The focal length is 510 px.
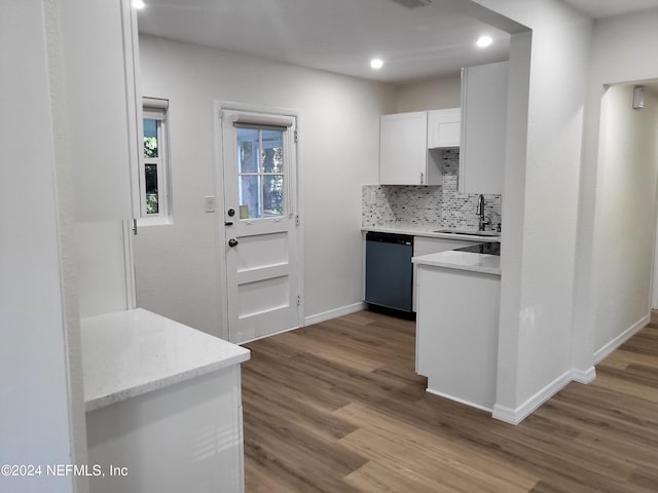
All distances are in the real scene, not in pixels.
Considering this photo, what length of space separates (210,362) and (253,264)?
3040mm

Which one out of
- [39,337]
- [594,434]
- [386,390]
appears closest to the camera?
[39,337]

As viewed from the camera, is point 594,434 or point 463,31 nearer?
point 594,434

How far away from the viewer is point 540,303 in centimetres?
316

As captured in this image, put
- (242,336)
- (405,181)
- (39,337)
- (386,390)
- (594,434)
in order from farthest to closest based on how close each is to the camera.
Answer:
(405,181) > (242,336) > (386,390) > (594,434) > (39,337)

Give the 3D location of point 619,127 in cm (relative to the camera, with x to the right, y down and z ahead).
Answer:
(217, -89, 381)

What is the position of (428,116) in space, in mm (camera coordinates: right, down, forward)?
(1004, -1316, 5160)

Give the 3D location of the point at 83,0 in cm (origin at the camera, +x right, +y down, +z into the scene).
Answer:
(-69, -69, 144)

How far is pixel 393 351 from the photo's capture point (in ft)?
14.1

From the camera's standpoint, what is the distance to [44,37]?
38.8 inches

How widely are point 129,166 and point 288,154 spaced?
3.23 m

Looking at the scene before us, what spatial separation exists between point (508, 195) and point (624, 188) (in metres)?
1.77

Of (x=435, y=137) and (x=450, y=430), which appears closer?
(x=450, y=430)

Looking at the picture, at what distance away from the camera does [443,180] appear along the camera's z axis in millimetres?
5477

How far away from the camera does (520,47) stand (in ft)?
9.41

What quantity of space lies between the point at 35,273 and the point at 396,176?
4.77m

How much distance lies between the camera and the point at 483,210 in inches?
205

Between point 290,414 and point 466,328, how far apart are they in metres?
1.23

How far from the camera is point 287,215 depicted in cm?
480

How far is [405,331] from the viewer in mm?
4887

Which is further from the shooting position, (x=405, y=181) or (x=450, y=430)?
(x=405, y=181)

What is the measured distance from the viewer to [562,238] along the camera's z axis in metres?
3.36

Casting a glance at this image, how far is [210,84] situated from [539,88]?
2470 mm
